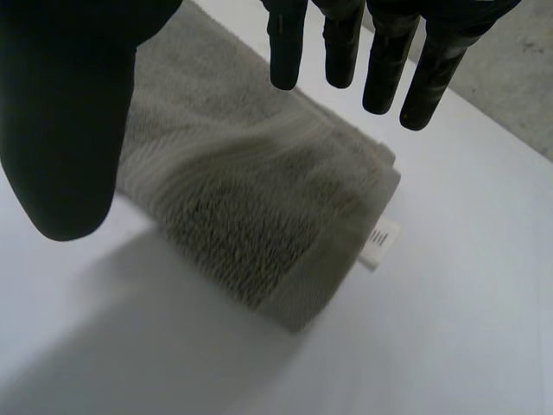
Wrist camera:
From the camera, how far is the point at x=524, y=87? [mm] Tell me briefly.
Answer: It's about 528 millimetres away.
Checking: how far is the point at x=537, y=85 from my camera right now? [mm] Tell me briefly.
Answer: Approximately 519 millimetres.
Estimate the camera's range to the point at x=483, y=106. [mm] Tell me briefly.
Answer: Somewhere near 568 millimetres.
